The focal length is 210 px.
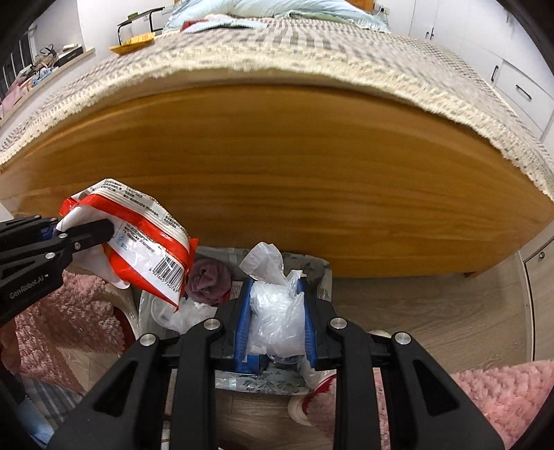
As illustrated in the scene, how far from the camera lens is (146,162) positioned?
0.174 m

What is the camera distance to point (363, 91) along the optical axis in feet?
0.370

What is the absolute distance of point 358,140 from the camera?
5.67 inches

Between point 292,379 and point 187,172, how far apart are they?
0.294 meters

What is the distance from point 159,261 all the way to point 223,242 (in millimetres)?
159

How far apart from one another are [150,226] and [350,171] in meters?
0.171

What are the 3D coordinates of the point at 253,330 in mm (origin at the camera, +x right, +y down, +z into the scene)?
(-11, 51, 98)

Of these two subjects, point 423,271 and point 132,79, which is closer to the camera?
point 132,79

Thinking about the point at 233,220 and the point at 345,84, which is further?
the point at 233,220

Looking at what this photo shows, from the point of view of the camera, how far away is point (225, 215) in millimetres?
244

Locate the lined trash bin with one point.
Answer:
[318,273]

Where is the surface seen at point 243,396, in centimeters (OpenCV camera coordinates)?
(-6.5, 34.0, 33.4)

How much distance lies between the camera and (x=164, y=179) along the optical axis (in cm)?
19.4

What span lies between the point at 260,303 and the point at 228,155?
0.124 metres

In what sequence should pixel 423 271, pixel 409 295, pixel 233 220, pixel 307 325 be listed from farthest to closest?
1. pixel 409 295
2. pixel 423 271
3. pixel 233 220
4. pixel 307 325

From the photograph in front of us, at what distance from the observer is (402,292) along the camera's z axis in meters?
0.457

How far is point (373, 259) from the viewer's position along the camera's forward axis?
0.326m

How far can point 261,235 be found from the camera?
0.912 ft
